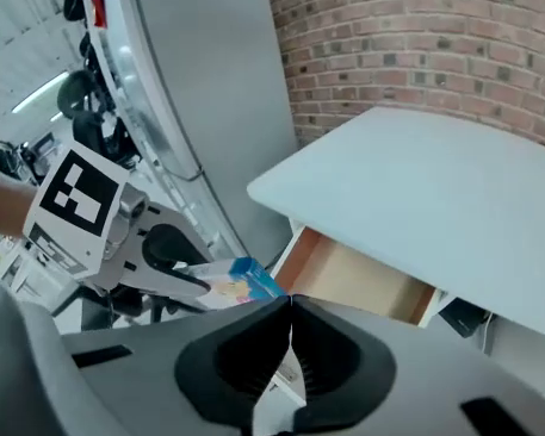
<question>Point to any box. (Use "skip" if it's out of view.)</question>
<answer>230,281</answer>
